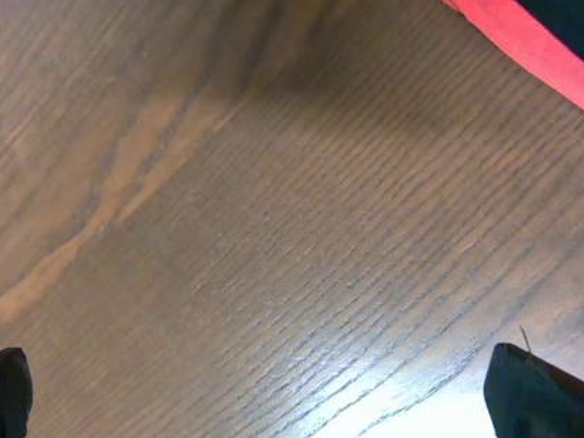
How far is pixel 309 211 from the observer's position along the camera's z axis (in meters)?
0.232

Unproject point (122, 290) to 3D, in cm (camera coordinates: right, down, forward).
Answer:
(-9.6, 4.0, 25.4)

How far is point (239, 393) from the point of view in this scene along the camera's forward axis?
243 millimetres

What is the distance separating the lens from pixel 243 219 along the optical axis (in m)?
0.238

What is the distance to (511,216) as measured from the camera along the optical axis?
214mm

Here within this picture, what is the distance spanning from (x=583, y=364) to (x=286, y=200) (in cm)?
15.0

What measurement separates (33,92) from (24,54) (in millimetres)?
23

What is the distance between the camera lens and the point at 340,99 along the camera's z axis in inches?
8.90

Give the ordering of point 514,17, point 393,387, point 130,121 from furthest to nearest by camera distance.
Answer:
point 130,121
point 393,387
point 514,17

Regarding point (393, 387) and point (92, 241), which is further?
point (92, 241)

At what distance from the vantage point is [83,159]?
0.255 meters

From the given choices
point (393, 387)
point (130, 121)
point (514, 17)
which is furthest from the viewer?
point (130, 121)

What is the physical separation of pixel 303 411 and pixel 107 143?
178mm

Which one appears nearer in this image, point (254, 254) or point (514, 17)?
point (514, 17)

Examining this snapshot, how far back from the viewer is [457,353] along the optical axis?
0.726 feet

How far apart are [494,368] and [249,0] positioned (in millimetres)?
207

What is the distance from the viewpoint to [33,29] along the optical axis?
0.847ft

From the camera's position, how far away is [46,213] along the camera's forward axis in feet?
0.858

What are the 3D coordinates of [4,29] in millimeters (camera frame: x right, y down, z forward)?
(-172, -114, 262)

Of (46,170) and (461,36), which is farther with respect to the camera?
(46,170)

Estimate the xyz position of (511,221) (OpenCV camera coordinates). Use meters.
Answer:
(0.097, 0.001, 0.214)

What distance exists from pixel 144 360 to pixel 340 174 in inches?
5.81

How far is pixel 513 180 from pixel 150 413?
0.724 ft
